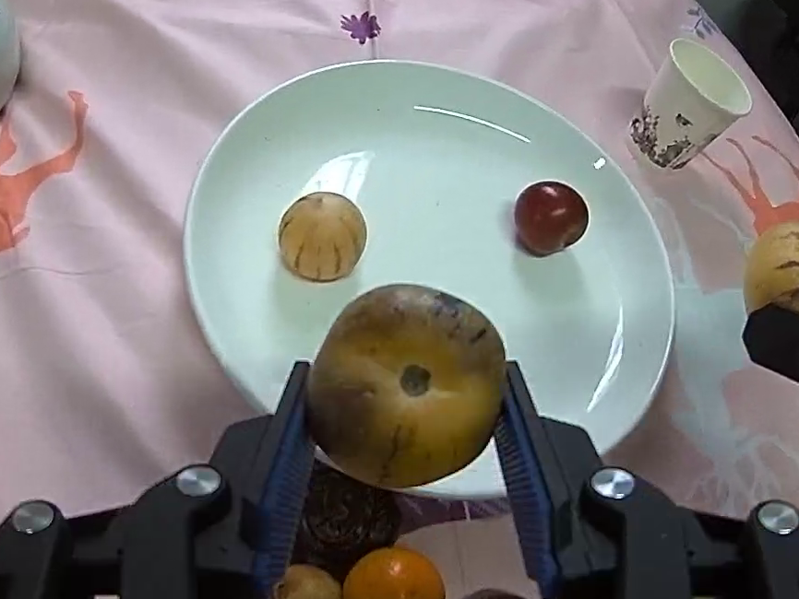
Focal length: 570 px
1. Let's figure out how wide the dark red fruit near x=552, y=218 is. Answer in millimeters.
The estimated width of the dark red fruit near x=552, y=218 is 43 mm.
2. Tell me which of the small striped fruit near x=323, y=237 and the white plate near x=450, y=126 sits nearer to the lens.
Comparing the small striped fruit near x=323, y=237 and the white plate near x=450, y=126, the smaller distance from the camera belongs to the small striped fruit.
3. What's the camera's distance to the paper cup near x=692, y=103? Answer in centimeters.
Measured from the camera, the paper cup near x=692, y=103 is 34 cm away.
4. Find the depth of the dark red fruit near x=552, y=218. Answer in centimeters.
From the lens, the dark red fruit near x=552, y=218 is about 30 cm away.
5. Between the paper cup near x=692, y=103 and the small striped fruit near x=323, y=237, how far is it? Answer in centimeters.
As the crow flies, the small striped fruit near x=323, y=237 to the paper cup near x=692, y=103 is 26 cm.
